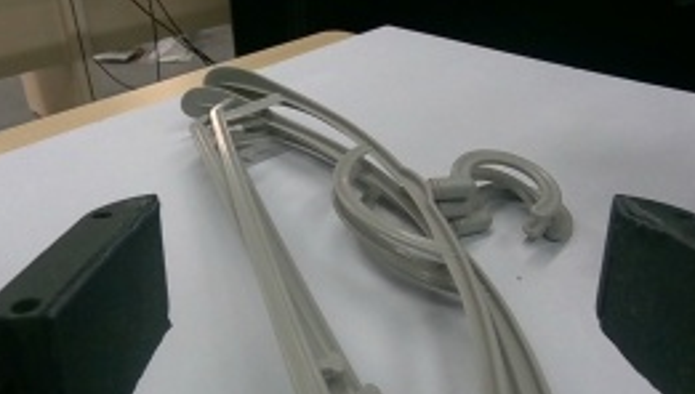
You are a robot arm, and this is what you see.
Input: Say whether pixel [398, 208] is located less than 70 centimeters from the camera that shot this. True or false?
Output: true
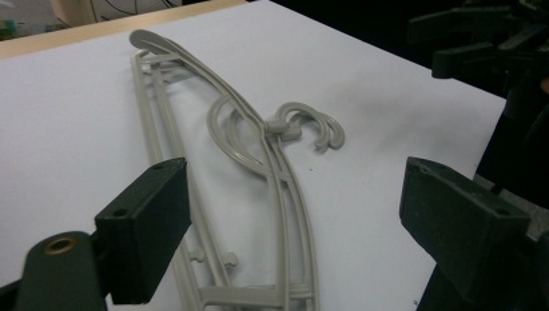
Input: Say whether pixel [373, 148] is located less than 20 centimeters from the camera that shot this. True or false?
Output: false
